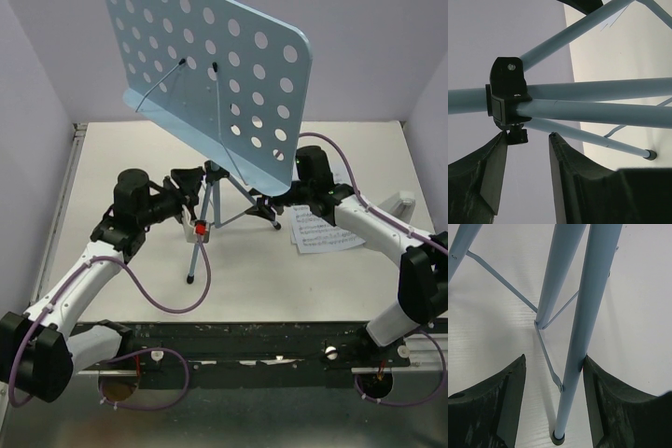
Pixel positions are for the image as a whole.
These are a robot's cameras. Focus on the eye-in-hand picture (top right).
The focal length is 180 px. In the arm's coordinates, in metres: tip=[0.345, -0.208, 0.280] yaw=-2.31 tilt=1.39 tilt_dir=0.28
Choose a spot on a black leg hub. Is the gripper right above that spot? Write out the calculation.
Black leg hub: pixel (505, 95)
Spot straight below the gripper: (529, 137)
Offset right in the image ≈ -0.007 m
Offset up in the image ≈ 0.034 m
Image right, in the arm's axes = (cos(yaw), sin(yaw)) = (cos(-2.31), sin(-2.31)) = (-0.674, -0.739)
Image up, in the arm's axes = (-sin(yaw), cos(yaw)) = (0.739, -0.674)
Move = offset right × image right + offset up × image up = -0.007 × (-0.674, -0.739) + 0.034 × (0.739, -0.674) = (0.030, -0.018) m
Target = tip + move = (0.345, -0.208) + (0.030, -0.018) = (0.375, -0.226) m
Distance to move = √(0.030² + (-0.018)²) = 0.035 m
Lined up (within 0.02 m)? 0.035 ≥ 0.02, so no
